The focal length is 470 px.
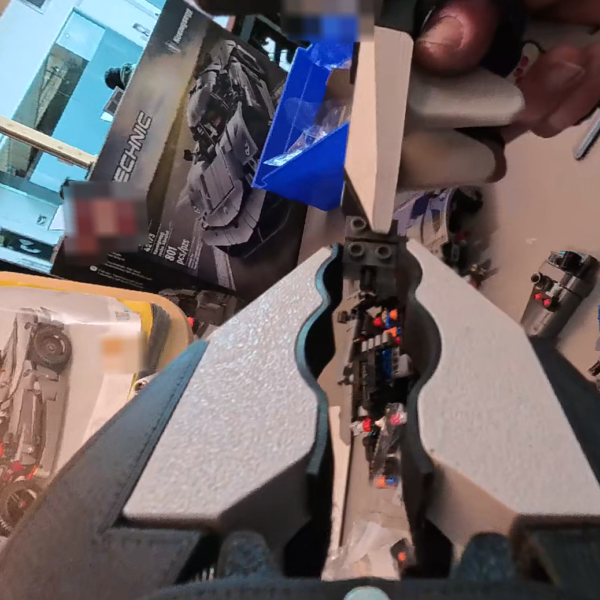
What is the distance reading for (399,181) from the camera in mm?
173

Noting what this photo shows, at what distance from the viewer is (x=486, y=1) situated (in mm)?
143

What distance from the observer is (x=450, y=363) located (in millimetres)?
85

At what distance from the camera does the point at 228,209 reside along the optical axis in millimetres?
622

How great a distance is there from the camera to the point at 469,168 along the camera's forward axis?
0.573ft

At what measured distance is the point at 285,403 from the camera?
0.266ft

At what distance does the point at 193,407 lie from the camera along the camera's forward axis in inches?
3.26

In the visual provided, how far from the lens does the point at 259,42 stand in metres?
1.806

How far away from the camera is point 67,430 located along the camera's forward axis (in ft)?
1.193
